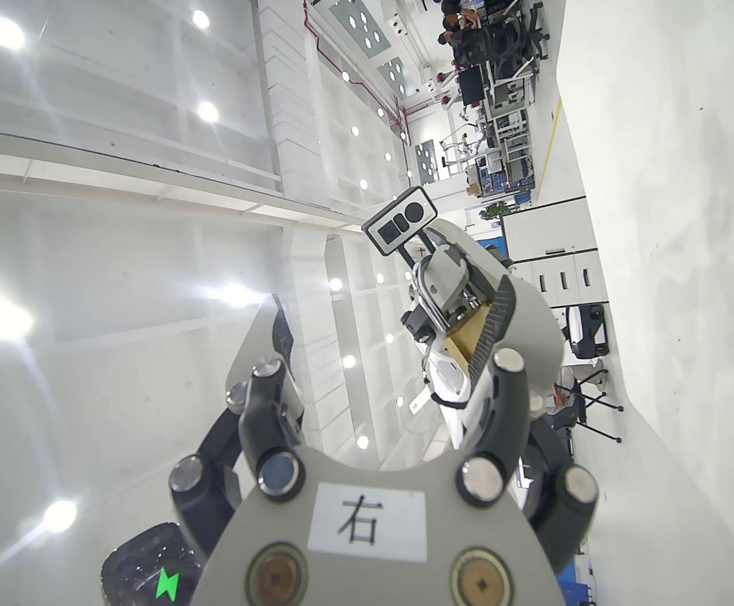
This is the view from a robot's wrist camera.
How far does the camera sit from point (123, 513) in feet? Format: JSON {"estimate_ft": 8.5}
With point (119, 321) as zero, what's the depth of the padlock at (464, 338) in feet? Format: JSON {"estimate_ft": -8.4}
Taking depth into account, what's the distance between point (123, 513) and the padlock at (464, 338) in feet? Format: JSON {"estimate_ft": 14.1}
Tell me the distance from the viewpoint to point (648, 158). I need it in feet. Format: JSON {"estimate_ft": 0.8}
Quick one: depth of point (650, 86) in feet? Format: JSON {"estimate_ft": 0.7}
